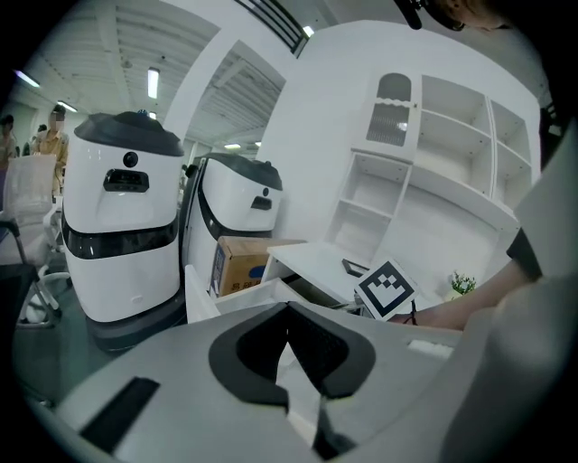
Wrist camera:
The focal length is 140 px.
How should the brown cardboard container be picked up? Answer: Grip opposite sides without crushing it
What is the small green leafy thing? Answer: A potted plant
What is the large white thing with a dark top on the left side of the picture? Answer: A robot
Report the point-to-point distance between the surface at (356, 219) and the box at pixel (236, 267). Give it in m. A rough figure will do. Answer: 0.74 m
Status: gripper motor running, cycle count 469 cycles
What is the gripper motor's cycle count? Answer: 469 cycles
